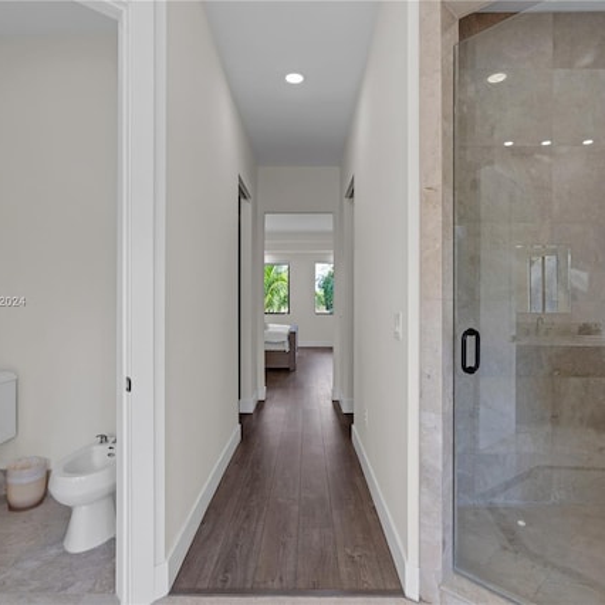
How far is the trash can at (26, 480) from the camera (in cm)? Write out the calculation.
Edges: (27, 456), (27, 509)
Actual size ≈ 30.8 cm
Size in pixels = 509 - 456 = 53 px
Focal length ≈ 420 px
Distance = focal length · actual size / size in pixels = 420 · 30.8 / 53 = 244.1 cm
